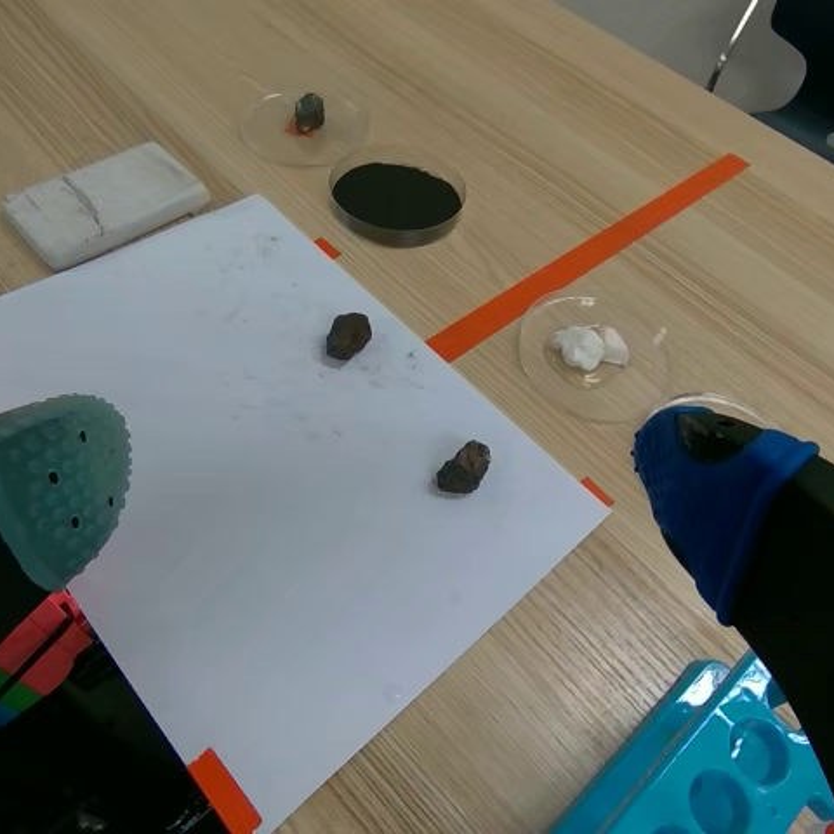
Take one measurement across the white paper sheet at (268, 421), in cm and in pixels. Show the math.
Actual size ~ 21.1 cm
Opposite edges: (77, 600), (388, 309)
Size in pixels = sqrt((388 - 77)**2 + (600 - 309)**2) = 426 px
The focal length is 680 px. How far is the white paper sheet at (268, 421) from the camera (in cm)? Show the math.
Depth = focal length * actual size / size in pixels = 680 * 21.1 / 426 = 33.7 cm
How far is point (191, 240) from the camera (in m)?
0.401
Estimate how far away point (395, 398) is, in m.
0.355
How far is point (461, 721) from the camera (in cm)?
26.9
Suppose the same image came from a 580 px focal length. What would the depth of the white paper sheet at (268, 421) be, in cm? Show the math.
Depth = focal length * actual size / size in pixels = 580 * 21.1 / 426 = 28.7 cm
